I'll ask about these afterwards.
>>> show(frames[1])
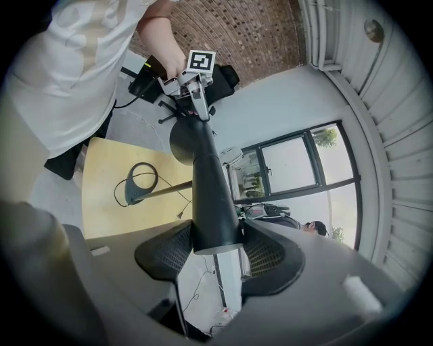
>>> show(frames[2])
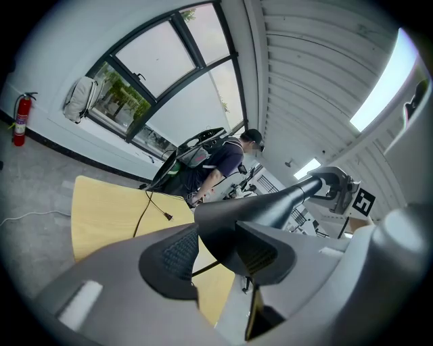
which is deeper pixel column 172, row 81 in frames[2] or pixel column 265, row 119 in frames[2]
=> When pixel column 172, row 81 in frames[2] and pixel column 265, row 119 in frames[2] are compared by camera distance, the farther is pixel column 265, row 119 in frames[2].
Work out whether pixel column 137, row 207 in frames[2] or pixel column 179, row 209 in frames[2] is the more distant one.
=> Between pixel column 179, row 209 in frames[2] and pixel column 137, row 207 in frames[2], the one that lies farther from the camera is pixel column 179, row 209 in frames[2].
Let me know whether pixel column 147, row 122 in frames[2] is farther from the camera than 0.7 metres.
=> Yes.
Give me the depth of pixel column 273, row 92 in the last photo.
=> Relative to the camera, pixel column 273, row 92 in the last photo sits at a depth of 1.57 metres.
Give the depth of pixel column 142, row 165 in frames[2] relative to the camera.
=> From the lens, pixel column 142, row 165 in frames[2] is about 1.30 metres away.
